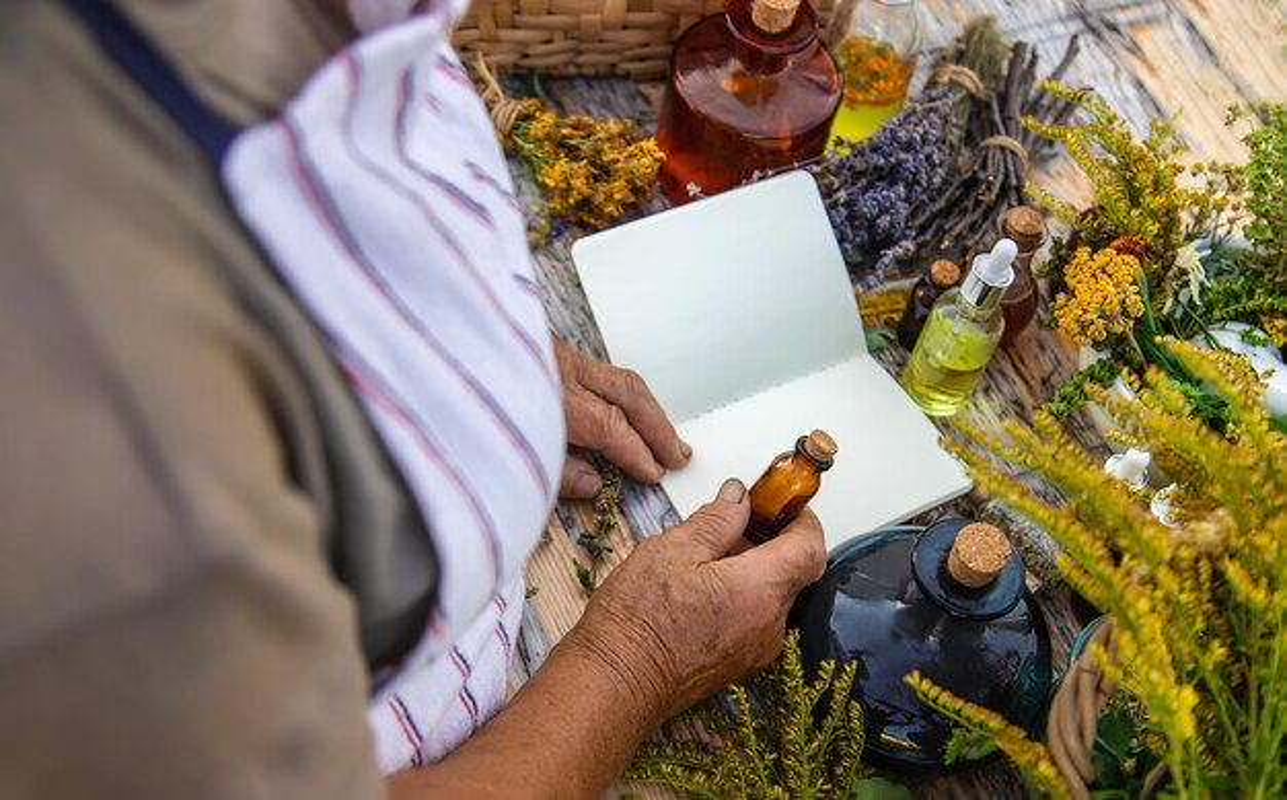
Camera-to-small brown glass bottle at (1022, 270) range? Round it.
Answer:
~104cm
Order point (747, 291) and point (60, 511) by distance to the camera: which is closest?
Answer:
point (60, 511)
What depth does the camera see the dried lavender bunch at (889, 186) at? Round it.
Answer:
~107cm
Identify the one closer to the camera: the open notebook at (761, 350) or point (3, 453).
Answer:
point (3, 453)
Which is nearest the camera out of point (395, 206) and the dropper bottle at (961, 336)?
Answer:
point (395, 206)
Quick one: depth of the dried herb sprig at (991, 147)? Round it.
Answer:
~111cm
